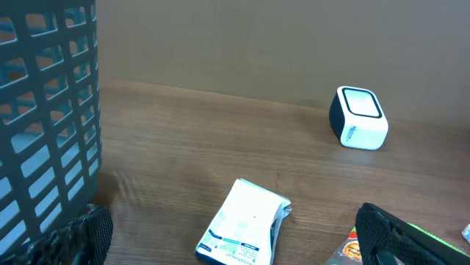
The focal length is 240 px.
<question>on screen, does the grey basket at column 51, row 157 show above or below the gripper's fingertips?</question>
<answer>The grey basket at column 51, row 157 appears above the gripper's fingertips in the shot.</answer>
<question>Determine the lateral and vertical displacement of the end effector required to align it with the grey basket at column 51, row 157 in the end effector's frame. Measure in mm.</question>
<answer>Shift 150 mm left and 31 mm down.</answer>
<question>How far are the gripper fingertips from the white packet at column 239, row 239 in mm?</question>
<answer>It's 175 mm.</answer>
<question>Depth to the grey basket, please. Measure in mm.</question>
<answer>Its depth is about 193 mm.</answer>
